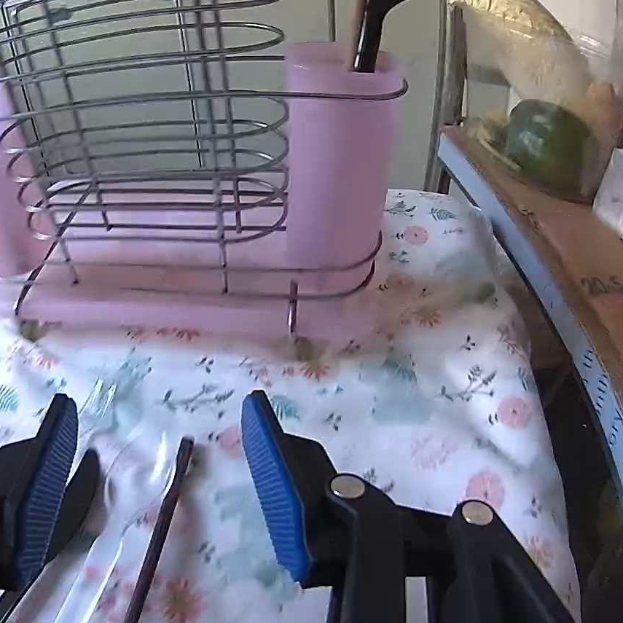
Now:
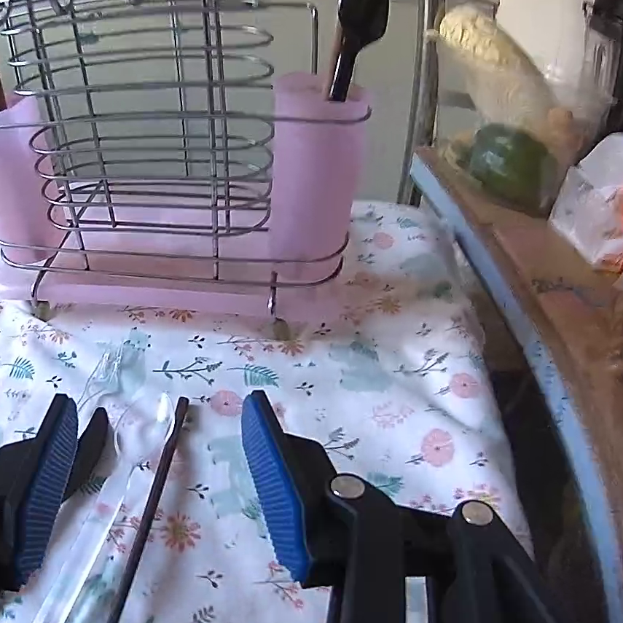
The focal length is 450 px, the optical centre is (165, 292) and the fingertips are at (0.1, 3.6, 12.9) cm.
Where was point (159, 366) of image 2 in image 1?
[160, 396]
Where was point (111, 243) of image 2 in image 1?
[102, 253]
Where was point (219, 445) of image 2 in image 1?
[229, 495]
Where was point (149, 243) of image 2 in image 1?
[146, 252]
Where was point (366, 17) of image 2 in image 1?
out of view
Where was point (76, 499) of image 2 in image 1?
[63, 559]
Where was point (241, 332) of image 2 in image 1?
[256, 352]
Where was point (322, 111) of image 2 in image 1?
[346, 85]
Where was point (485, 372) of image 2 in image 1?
[536, 395]
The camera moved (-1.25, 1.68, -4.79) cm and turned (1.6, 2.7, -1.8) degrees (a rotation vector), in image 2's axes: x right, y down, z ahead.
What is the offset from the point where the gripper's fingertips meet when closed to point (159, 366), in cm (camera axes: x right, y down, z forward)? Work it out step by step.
Same point in image 1: (160, 396)
Lens distortion: small
With the camera's turn undone = (160, 396) rotated by (-1.6, -2.7, 1.8) degrees = (135, 409)
Disparity in y = 409 - 366 = 43 px
Pixels from centre = 409 - 292 = 117 px
Depth = (focal length * move down - pixels from centre * move ahead) / disparity = (450 * 1.68 - 117 * (-4.79)) / 43 = (756 - (-560.43)) / 43 = 1316.43 / 43 = 30.6 cm
Right of the camera = (x - centre x) * depth / focal length = (159 - 165) * 30.6 / 450 = -0.4 cm
Down from the camera = (y - centre y) * depth / focal length = (366 - 292) * 30.6 / 450 = 5.0 cm
From the fingertips = (right, down, depth) - fingertips = (-0.4, 5.0, 30.6) - (0.1, 3.6, 12.9) = (-0.5, 1.4, 17.7) cm
Between the fingers? no
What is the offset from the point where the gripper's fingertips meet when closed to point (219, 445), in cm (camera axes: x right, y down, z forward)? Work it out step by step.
Same point in image 1: (229, 495)
Lens distortion: too large to triangulate
Estimated depth: about 24.7 cm
Right of the camera: about 3.1 cm
Down from the camera: about 8.8 cm
From the fingertips = (right, down, depth) - fingertips = (3.1, 8.8, 24.7) - (0.1, 3.6, 12.9) = (3.0, 5.2, 11.8) cm
Between the fingers? no
